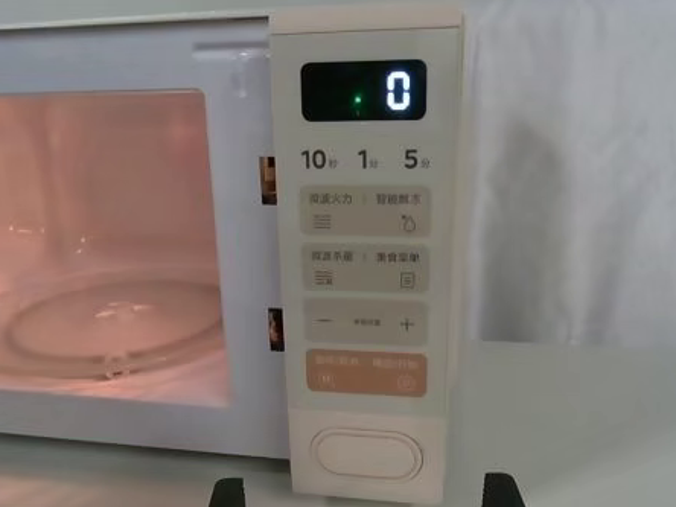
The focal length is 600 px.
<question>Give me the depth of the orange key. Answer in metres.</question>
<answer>0.291 m.</answer>
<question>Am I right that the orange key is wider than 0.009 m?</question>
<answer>Yes.</answer>
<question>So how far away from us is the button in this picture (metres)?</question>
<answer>Roughly 0.307 m from the viewpoint.</answer>
